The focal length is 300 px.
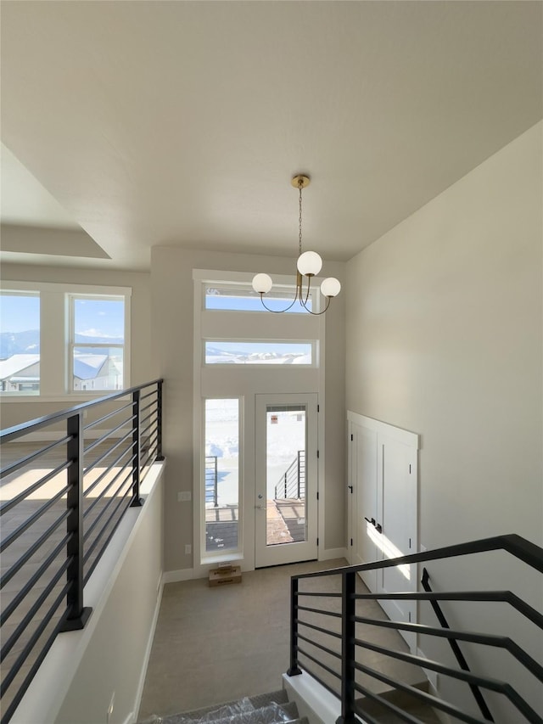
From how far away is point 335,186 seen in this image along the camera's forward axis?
2328 mm

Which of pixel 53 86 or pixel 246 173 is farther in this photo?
pixel 246 173

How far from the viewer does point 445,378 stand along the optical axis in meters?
2.36

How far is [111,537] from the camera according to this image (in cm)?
183

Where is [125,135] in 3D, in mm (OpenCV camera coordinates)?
(-891, -1388, 1820)

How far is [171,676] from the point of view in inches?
98.7

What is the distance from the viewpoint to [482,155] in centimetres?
197

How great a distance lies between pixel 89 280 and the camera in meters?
4.36

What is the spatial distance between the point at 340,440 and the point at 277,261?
101 inches

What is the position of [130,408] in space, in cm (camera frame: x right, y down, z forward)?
(-209, 69, 440)

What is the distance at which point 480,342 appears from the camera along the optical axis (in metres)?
2.05

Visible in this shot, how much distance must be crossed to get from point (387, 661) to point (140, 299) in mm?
5094

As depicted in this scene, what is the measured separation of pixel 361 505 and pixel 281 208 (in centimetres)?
344

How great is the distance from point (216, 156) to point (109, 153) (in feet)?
2.33

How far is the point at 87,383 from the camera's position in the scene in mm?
4414

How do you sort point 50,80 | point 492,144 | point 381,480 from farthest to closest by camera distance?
point 381,480
point 492,144
point 50,80

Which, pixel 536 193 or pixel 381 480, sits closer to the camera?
pixel 536 193

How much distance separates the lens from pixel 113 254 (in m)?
3.87

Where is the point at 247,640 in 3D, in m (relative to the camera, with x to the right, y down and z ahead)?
(-0.23, 2.65, 2.83)

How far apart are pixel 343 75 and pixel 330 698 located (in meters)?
3.54

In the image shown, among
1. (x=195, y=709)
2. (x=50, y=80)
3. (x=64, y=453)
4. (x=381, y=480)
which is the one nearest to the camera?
(x=50, y=80)

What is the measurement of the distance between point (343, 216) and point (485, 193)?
1.16 metres

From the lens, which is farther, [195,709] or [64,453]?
[64,453]
